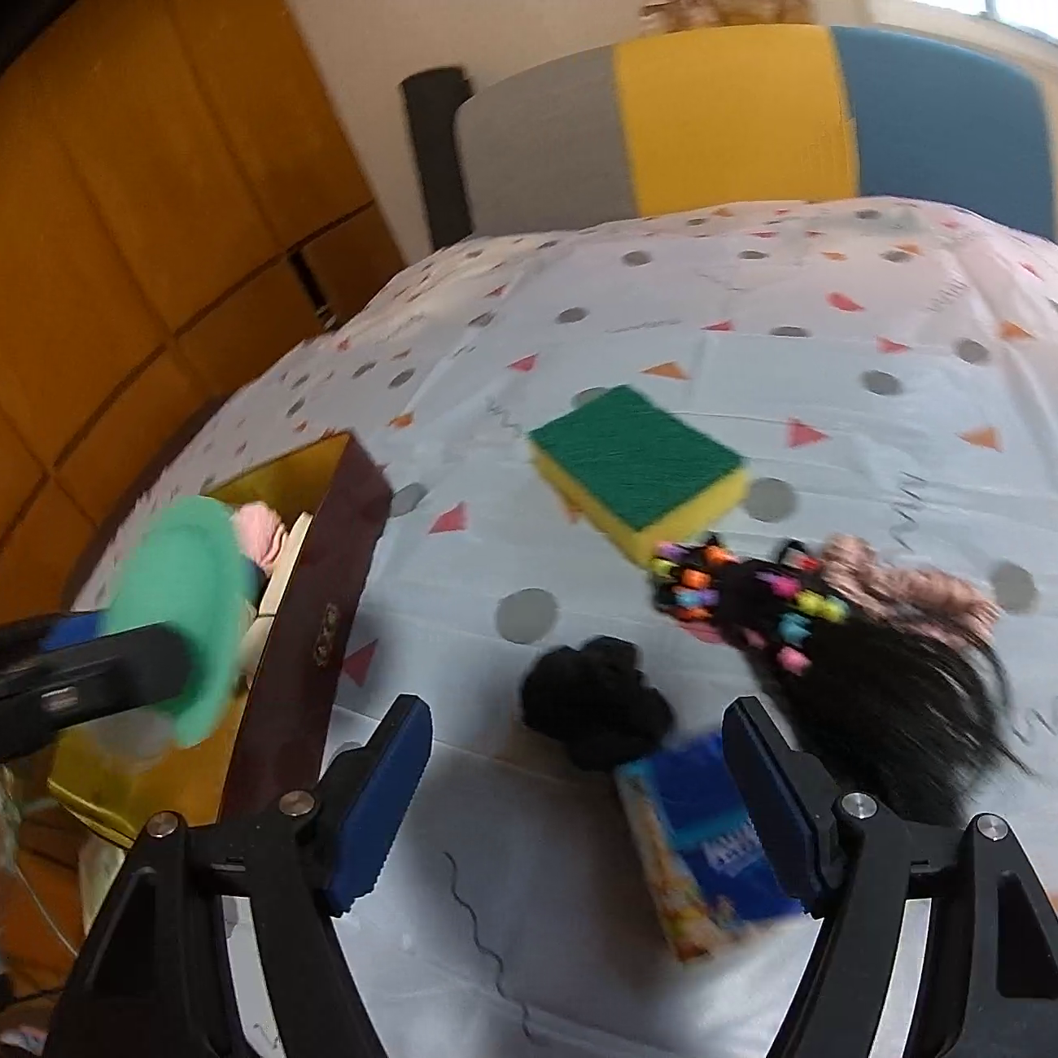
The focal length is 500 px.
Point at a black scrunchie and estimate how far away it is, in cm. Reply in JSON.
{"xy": [596, 708], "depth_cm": 16.9}
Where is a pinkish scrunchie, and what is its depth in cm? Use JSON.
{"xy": [911, 587], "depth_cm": 17.7}
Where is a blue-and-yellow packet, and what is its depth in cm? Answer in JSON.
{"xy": [708, 845], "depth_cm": 13.3}
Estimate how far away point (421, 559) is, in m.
0.274
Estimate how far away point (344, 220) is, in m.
1.052
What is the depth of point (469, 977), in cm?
13.7
